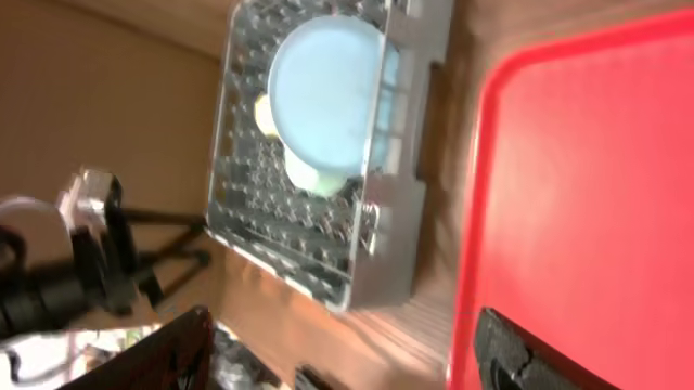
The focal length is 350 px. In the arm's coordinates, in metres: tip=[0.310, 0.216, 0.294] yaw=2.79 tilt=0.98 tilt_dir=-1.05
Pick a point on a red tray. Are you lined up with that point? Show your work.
Red tray: pixel (577, 254)
Going straight down, the gripper lands at: (615, 269)
Offset right in the picture ≈ -0.027 m
Offset up in the picture ≈ 0.012 m
Picture right, in the arm's axes = (cos(yaw), sin(yaw)) = (cos(2.79), sin(2.79)) = (-0.939, 0.344)
Picture up, in the arm's axes = (-sin(yaw), cos(yaw)) = (-0.344, -0.939)
Move = offset right * picture right + offset up * picture up = -0.027 * (-0.939, 0.344) + 0.012 * (-0.344, -0.939) = (0.021, -0.021) m
Goal = tip + move = (0.310, 0.216) + (0.021, -0.021) = (0.331, 0.195) m
Distance to move = sqrt(0.021^2 + (-0.021)^2) = 0.030 m
Lined up (within 0.02 m)? 0.030 >= 0.02, so no
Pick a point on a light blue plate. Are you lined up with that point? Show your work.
Light blue plate: pixel (323, 69)
Going straight down, the gripper lands at: (615, 269)
Offset right in the picture ≈ -0.239 m
Offset up in the picture ≈ 0.225 m
Picture right, in the arm's axes = (cos(yaw), sin(yaw)) = (cos(2.79), sin(2.79)) = (-0.939, 0.344)
Picture up, in the arm's axes = (-sin(yaw), cos(yaw)) = (-0.344, -0.939)
Move = offset right * picture right + offset up * picture up = -0.239 * (-0.939, 0.344) + 0.225 * (-0.344, -0.939) = (0.147, -0.293) m
Goal = tip + move = (0.310, 0.216) + (0.147, -0.293) = (0.457, -0.077) m
Distance to move = sqrt(0.147^2 + (-0.293)^2) = 0.328 m
Lined up (within 0.02 m)? 0.328 >= 0.02, so no
